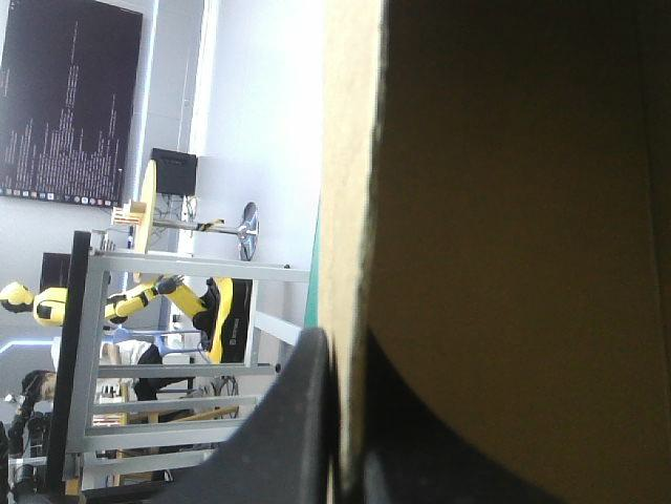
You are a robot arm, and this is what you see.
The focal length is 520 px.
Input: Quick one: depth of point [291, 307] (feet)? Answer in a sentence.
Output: The range from the camera to point [291, 307] is 9.0 feet.
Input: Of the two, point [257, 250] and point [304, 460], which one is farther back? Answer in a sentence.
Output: Comparing point [304, 460] and point [257, 250], the more distant object is point [257, 250].
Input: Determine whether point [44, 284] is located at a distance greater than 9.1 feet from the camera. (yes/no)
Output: Yes
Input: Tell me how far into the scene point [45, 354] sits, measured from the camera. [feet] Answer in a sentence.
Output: The photo places point [45, 354] at a depth of 15.6 feet.
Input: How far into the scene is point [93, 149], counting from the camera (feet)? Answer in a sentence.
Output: From the viewpoint of this photo, point [93, 149] is 16.4 feet away.
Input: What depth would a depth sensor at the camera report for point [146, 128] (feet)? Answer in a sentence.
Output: The distance from the camera to point [146, 128] is 16.8 feet.
